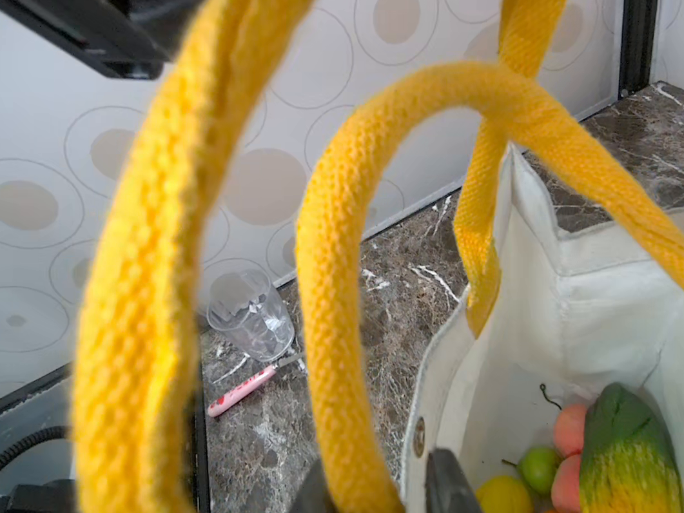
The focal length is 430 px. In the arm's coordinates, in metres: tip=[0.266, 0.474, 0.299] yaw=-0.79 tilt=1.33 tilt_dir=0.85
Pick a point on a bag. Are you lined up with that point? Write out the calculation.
Bag: pixel (605, 294)
Where the gripper would land if lowered vertically: (379, 474)
Offset right in the image ~ 0.100 m
Offset up in the image ~ 0.125 m
Image right, in the arm's axes = (cos(yaw), sin(yaw)) = (cos(-0.79), sin(-0.79)) = (0.704, -0.710)
Image up, in the arm's axes = (-sin(yaw), cos(yaw)) = (0.710, 0.704)
Move = offset right * image right + offset up * image up = 0.100 * (0.704, -0.710) + 0.125 * (0.710, 0.704) = (0.159, 0.017) m
Goal = tip + move = (0.266, 0.474) + (0.159, 0.017) = (0.425, 0.491) m
Length of the move = sqrt(0.159**2 + 0.017**2) = 0.160 m
Lined up (within 0.02 m)? 0.160 >= 0.02, so no
